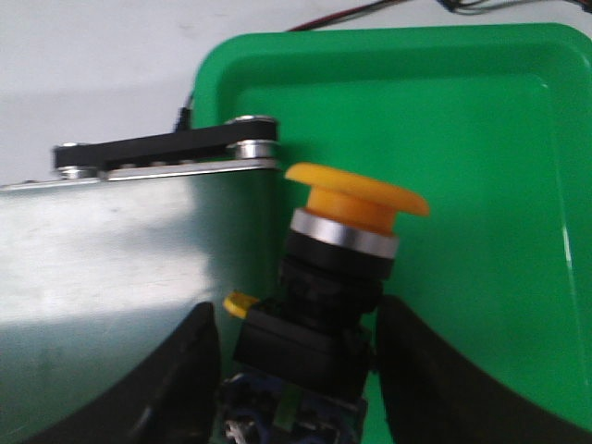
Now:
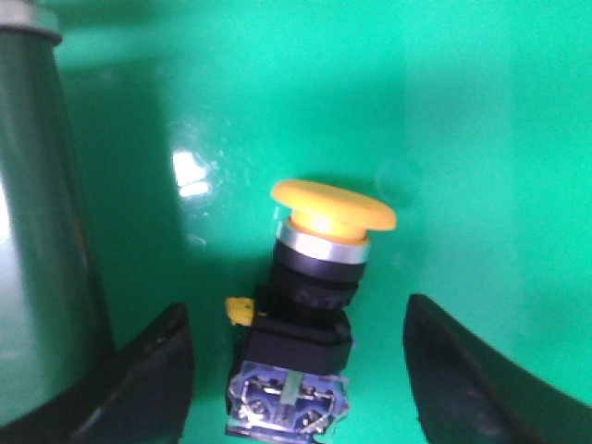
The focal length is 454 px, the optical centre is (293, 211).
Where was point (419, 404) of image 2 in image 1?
on the gripper
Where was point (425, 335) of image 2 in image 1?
on the gripper
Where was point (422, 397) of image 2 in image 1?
on the gripper
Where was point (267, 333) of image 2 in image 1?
moved
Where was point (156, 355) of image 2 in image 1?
on the gripper
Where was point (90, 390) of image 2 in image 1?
on the gripper
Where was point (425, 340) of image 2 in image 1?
on the gripper
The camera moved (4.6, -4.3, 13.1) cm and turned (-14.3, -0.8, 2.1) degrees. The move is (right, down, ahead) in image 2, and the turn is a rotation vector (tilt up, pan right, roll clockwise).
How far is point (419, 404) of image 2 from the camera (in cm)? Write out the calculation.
Match in image 1: it moves with the camera, so can't triangulate
Estimated depth ≈ 10.7 cm
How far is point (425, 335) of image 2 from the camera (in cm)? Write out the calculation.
Match in image 1: it moves with the camera, so can't triangulate
Estimated depth ≈ 9.9 cm
